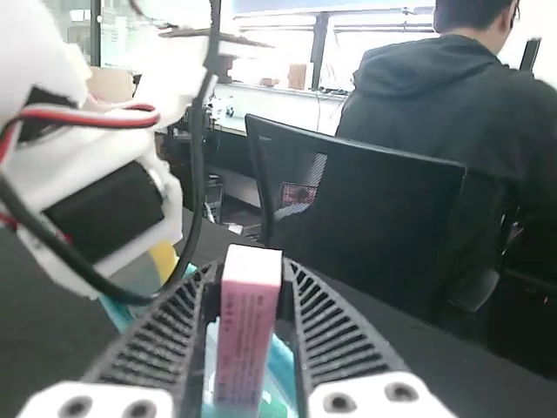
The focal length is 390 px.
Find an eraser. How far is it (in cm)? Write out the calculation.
Location: (248, 325)
Edges: (218, 325), (272, 333)
Size in the image = √((272 − 218)² + (333 − 325)²) = 55 px
Real size ≈ 1.8 cm
Distance = focal length × real size / size in the image = 390 × 1.8 / 55 = 12.8 cm
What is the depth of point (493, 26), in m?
0.760
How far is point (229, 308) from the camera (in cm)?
12.4
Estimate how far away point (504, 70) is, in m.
0.696
